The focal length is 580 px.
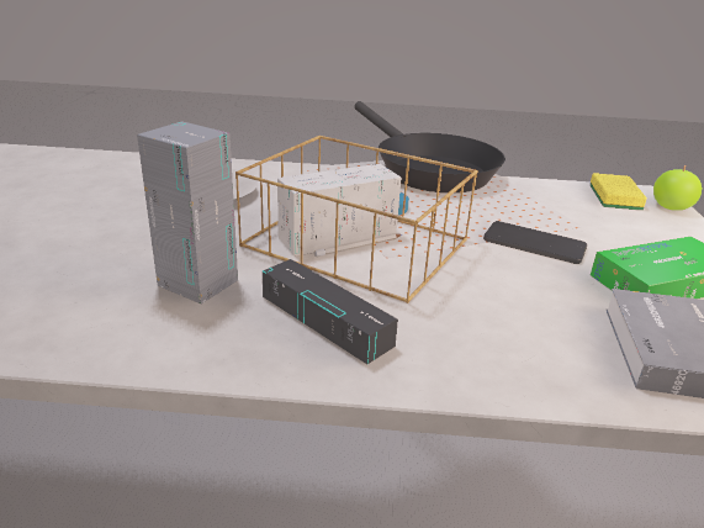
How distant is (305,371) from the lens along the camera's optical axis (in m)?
0.602

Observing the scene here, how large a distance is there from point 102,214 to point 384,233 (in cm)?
43.8

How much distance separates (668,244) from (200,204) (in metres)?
0.634

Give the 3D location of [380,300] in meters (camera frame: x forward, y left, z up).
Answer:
(0.726, -0.035, -0.045)

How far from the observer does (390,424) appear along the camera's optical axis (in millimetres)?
571

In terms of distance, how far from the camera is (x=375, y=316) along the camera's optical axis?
2.058 feet

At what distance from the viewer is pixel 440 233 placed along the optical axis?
898mm

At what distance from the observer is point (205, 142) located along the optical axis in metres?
0.626

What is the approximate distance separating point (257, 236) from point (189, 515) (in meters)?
1.001

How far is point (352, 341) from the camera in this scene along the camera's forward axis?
0.620 m

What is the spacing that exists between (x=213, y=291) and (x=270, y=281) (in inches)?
2.97

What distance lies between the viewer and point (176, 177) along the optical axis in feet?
2.067

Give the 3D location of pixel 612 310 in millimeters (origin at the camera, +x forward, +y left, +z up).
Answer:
(711, -317, -56)

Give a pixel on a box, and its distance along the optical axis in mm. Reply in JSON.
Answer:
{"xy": [321, 212], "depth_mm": 800}

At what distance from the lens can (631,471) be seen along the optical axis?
171.4 centimetres
